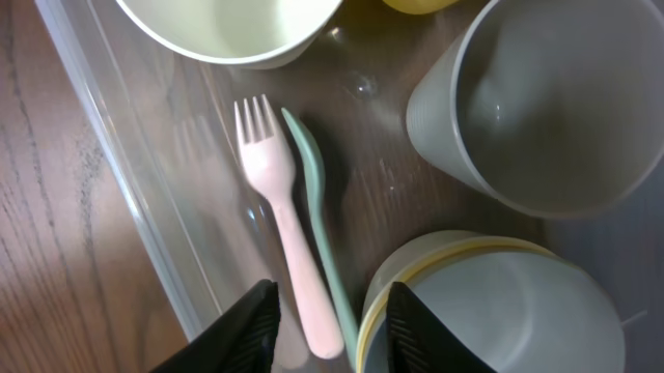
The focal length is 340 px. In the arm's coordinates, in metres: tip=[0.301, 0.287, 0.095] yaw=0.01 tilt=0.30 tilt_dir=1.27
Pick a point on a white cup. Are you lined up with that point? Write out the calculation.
White cup: at (252, 34)
Where the gripper would land: (312, 221)
Offset right in the image ≈ -0.032 m
Offset up in the image ≈ 0.102 m
Image right, in the arm's axes = (cos(yaw), sin(yaw)) = (cos(0.01), sin(0.01)) = (1.000, 0.010)
Image up, in the arm's axes = (-sin(yaw), cos(yaw)) = (-0.010, 1.000)
Move = offset right × image right + offset up × image up = -0.032 × (1.000, 0.010) + 0.102 × (-0.010, 1.000) = (-0.033, 0.102) m
New position = tip + move = (0.301, 0.287) + (-0.033, 0.102) = (0.268, 0.389) m
Length of the move = √((-0.033)² + 0.102²) = 0.107 m
Lined up (within 0.02 m)? 0.107 ≥ 0.02, so no
